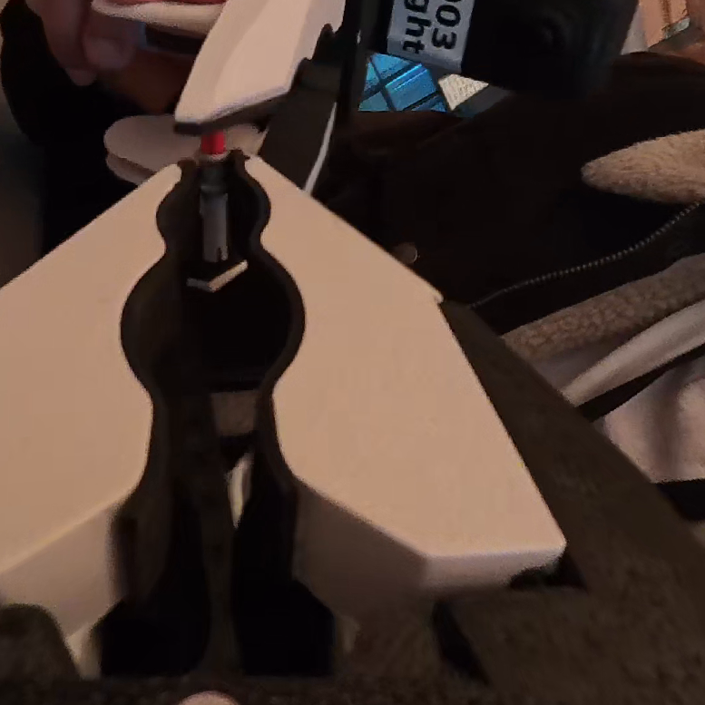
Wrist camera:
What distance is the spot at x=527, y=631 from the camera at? 6.8 cm
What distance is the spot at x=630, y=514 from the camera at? 7.8 cm
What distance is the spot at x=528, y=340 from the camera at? 34.9 cm
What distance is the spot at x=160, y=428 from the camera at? 7.8 cm
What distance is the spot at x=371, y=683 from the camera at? 5.9 cm
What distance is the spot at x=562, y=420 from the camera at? 8.7 cm
